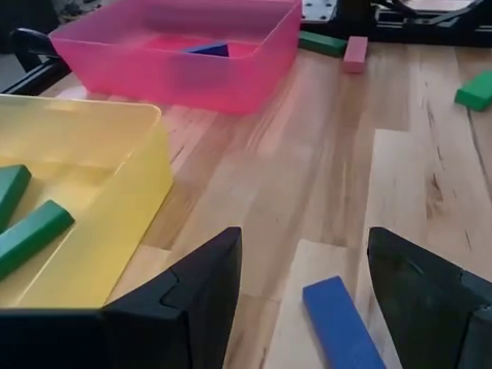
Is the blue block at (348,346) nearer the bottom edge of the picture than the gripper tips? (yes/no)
Yes.
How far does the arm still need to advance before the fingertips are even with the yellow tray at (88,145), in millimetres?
Looks like 193 millimetres.
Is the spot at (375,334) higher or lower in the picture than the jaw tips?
The spot at (375,334) is lower in the picture.
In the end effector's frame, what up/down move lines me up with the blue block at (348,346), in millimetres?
It's 83 millimetres down in the gripper's frame.
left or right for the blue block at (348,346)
right
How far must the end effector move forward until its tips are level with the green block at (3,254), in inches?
3.9 inches along the approach axis.
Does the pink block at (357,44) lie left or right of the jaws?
Hmm, right.
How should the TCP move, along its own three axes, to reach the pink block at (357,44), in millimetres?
It's 89 millimetres right, 80 millimetres up and 368 millimetres forward.
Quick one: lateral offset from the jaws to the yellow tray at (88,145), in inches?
Just about 7.1 inches left.
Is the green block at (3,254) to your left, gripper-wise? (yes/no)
yes
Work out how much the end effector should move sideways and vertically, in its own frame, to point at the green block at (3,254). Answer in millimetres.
Shift 199 millimetres left and 66 millimetres down.
